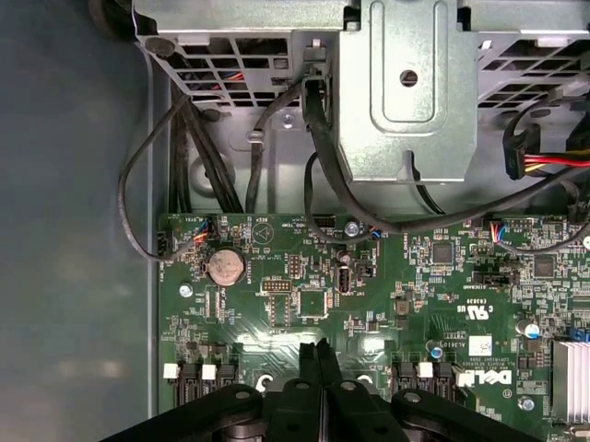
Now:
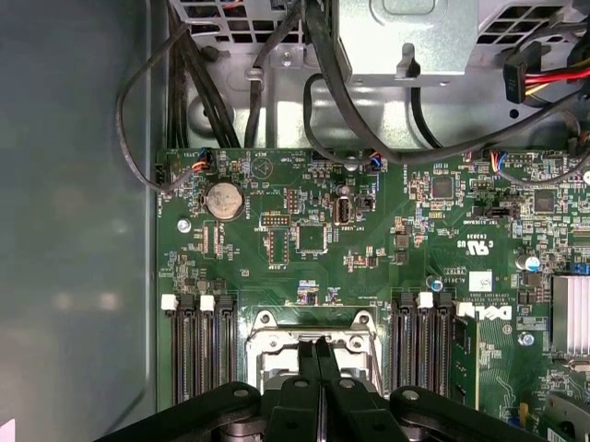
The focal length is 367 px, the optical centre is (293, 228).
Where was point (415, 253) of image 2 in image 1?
[415, 318]
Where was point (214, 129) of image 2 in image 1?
[215, 191]
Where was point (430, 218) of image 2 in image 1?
[430, 283]
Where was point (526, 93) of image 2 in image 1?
[526, 170]
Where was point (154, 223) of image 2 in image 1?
[156, 288]
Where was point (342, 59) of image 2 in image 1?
[343, 163]
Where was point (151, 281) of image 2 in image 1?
[153, 345]
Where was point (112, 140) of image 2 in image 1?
[114, 221]
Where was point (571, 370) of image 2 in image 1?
[571, 436]
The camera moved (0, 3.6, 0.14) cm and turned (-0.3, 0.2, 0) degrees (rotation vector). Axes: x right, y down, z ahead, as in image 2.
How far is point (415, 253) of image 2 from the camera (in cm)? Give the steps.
Match in image 1: (415, 318)
Lens distortion: small
With the camera's turn undone = (415, 318) rotated by (0.3, -0.2, 0) degrees = (413, 316)
Shift in y = 316 - 253 = 63 px
Pixels from centre = 316 - 228 = 88 px
Depth = (focal length × move down - pixels from centre × move ahead) / shift = (367 × 3.6 - 88 × 0.14) / 63 = (1321.2 - 12.32) / 63 = 1308.88 / 63 = 20.8 cm
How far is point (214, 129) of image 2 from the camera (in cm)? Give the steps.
Match in image 1: (215, 191)
Lens distortion: small
With the camera's turn undone = (215, 191) rotated by (0.3, -0.2, 0) degrees = (214, 189)
Shift in y = 189 - 129 = 60 px
Pixels from centre = 189 - 228 = -39 px
Depth = (focal length × move down - pixels from centre × move ahead) / shift = (367 × 3.6 - (-39) × 0.14) / 60 = (1321.2 - (-5.46)) / 60 = 1326.66 / 60 = 22.1 cm
